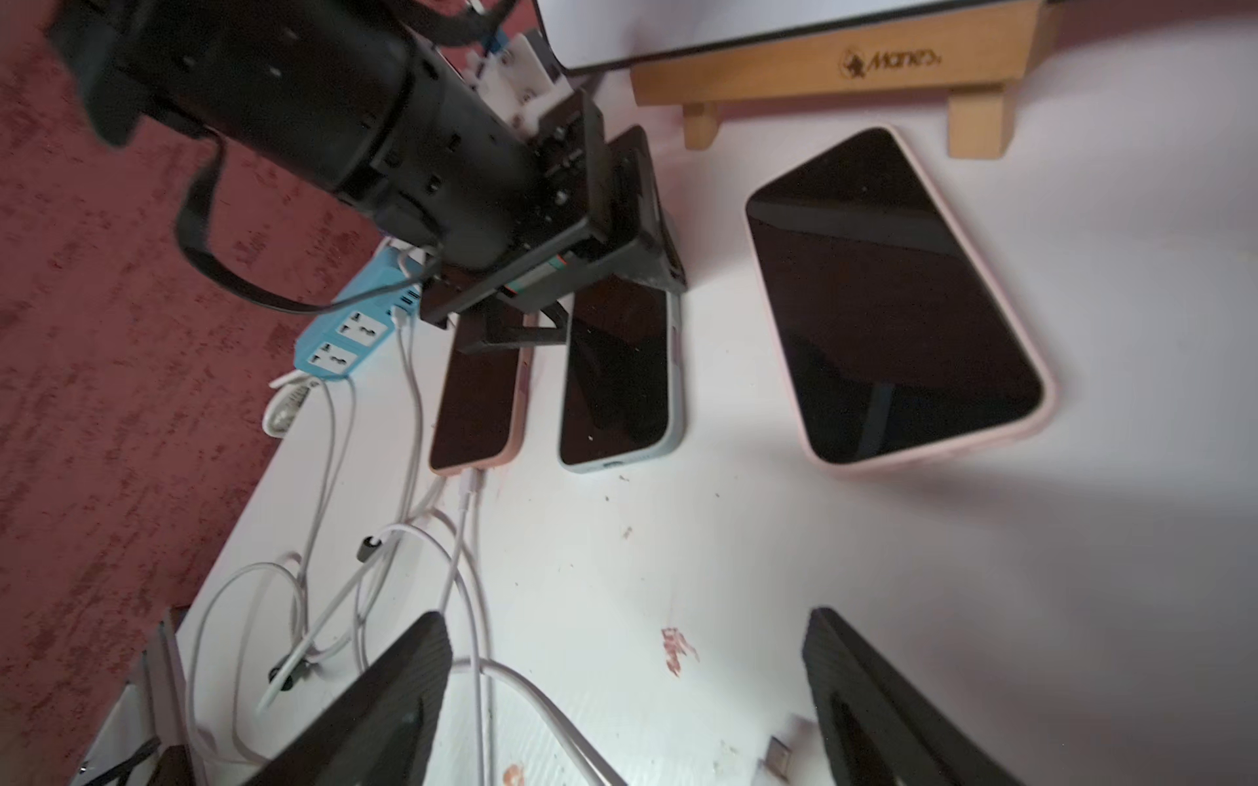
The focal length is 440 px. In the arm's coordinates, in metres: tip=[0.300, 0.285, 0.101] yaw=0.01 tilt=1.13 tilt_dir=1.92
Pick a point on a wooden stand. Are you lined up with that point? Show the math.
Wooden stand: pixel (843, 68)
Spot straight below the gripper: (762, 657)
Gap right in the image ≈ 0.082 m
Gap up in the image ≈ 0.182 m
Image right, in the arm's axes = (cos(yaw), sin(yaw)) = (cos(0.01), sin(0.01)) = (1.000, 0.010)
Image up, in the arm's axes = (-sin(yaw), cos(yaw)) = (-0.010, 1.000)
Move = gap right · image right + gap up · image up = 0.082 · (1.000, 0.010) + 0.182 · (-0.010, 1.000) = (0.080, 0.183) m
New position = tip + move = (0.300, 0.285) + (0.080, 0.183) = (0.380, 0.468) m
Distance to move = √(0.080² + 0.183²) = 0.200 m
Lined up (within 0.02 m)? 0.200 ≥ 0.02, so no
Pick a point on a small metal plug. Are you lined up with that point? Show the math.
Small metal plug: pixel (782, 753)
Spot straight below the gripper: (762, 657)
Gap right in the image ≈ 0.002 m
Gap up in the image ≈ -0.025 m
Image right, in the arm's axes = (cos(yaw), sin(yaw)) = (cos(0.01), sin(0.01)) = (1.000, 0.010)
Image up, in the arm's axes = (-sin(yaw), cos(yaw)) = (-0.010, 1.000)
Move = gap right · image right + gap up · image up = 0.002 · (1.000, 0.010) + (-0.025) · (-0.010, 1.000) = (0.002, -0.025) m
New position = tip + move = (0.300, 0.285) + (0.002, -0.025) = (0.302, 0.260) m
Distance to move = √(0.002² + (-0.025)²) = 0.025 m
Lined up (within 0.02 m)? 0.025 ≥ 0.02, so no
